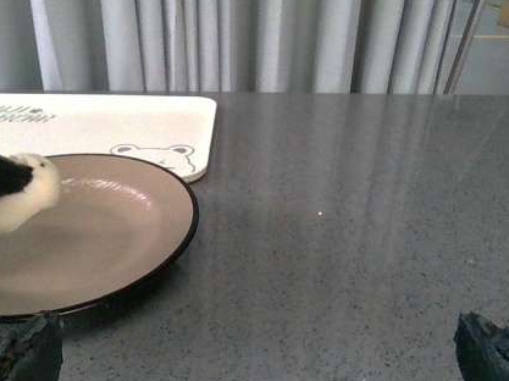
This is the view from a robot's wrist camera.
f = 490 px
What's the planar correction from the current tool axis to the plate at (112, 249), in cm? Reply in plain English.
It's 8.4 cm to the left and 14.1 cm down.
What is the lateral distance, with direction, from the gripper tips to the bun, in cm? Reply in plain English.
That's 13.8 cm to the left.
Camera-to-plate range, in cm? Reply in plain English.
Roughly 37.7 cm from the viewpoint.
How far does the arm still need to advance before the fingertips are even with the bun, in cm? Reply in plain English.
I'd say 21.7 cm.
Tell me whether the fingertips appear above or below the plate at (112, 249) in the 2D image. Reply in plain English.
The fingertips appear below the plate at (112, 249) in the 2D image.
